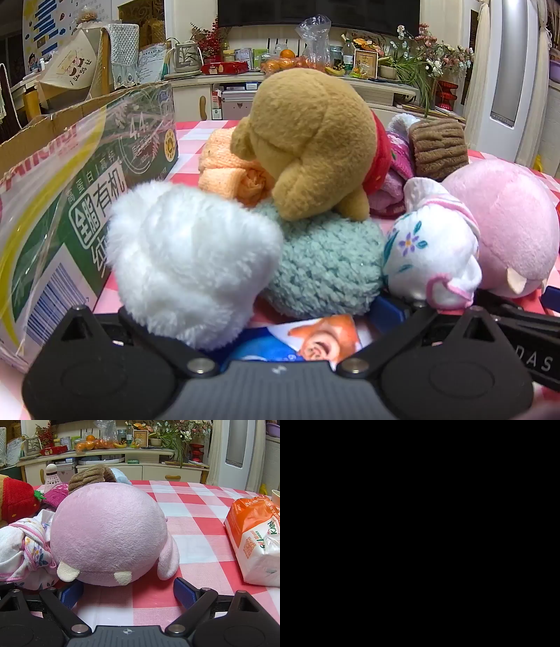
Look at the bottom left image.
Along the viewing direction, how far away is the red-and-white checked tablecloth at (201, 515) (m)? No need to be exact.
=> 0.27
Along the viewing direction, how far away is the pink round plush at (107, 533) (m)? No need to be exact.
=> 0.10
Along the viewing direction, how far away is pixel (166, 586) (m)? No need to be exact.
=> 0.15
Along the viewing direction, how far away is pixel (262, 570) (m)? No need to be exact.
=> 0.13
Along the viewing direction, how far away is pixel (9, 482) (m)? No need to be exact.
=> 0.12
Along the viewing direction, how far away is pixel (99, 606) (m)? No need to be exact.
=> 0.13
